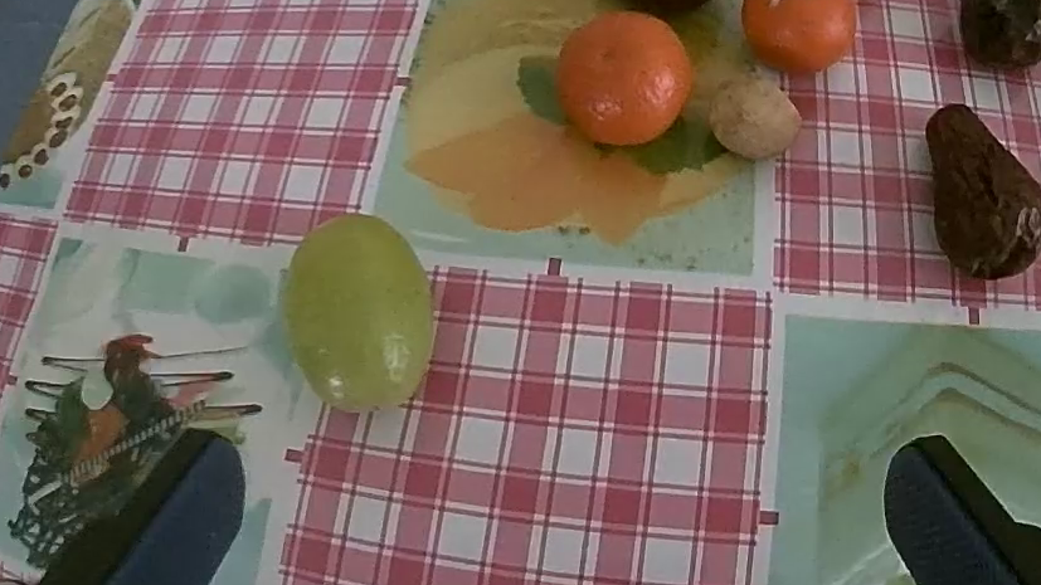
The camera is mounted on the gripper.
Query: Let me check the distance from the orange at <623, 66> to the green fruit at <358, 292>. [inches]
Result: 3.7 inches
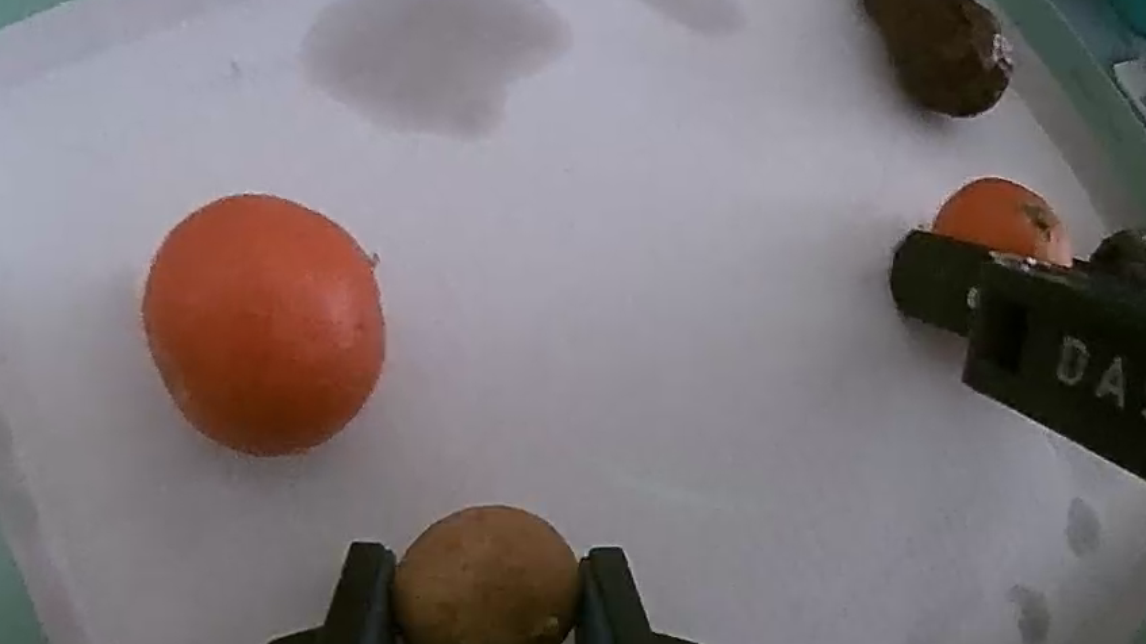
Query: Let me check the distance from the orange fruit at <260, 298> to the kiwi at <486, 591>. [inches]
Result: 2.0 inches
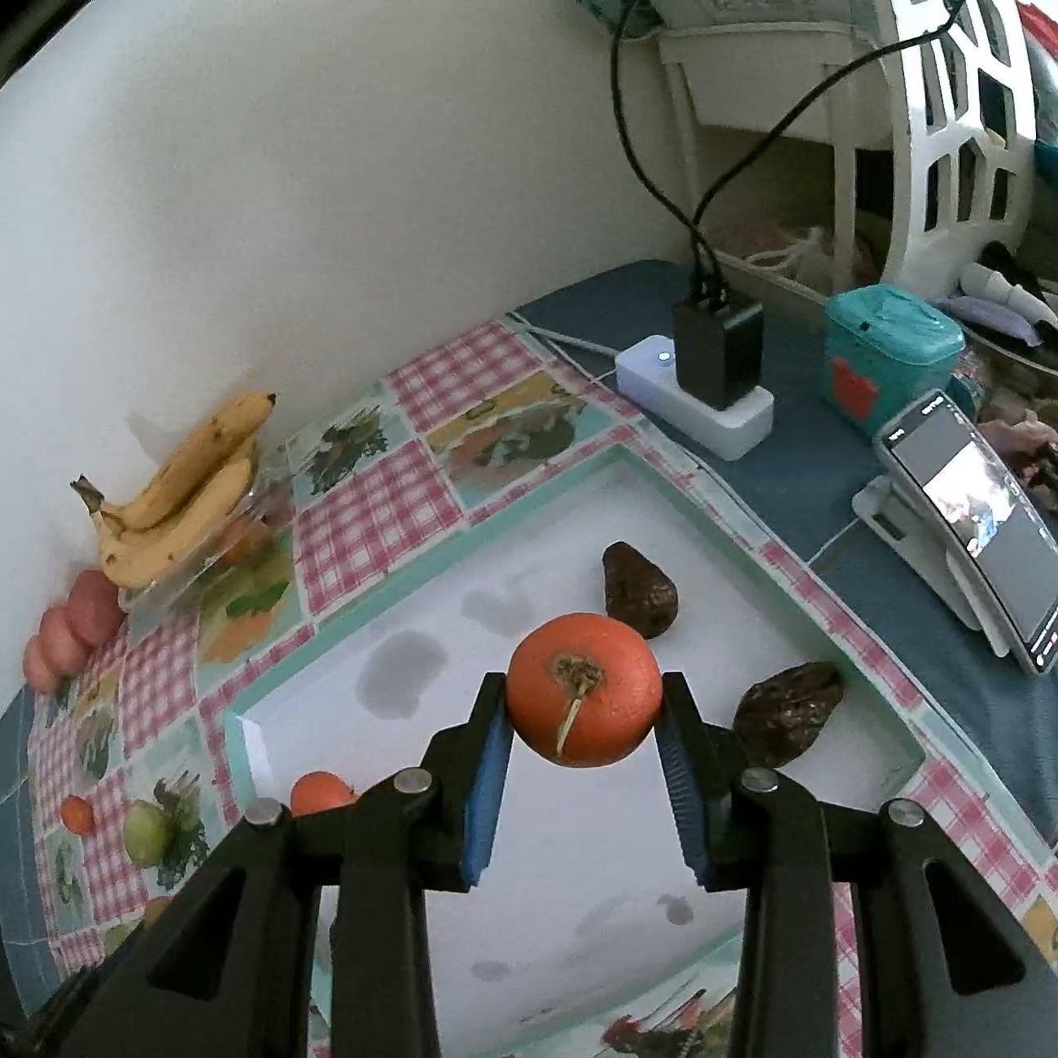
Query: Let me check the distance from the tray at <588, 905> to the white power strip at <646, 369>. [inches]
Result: 12.7 inches
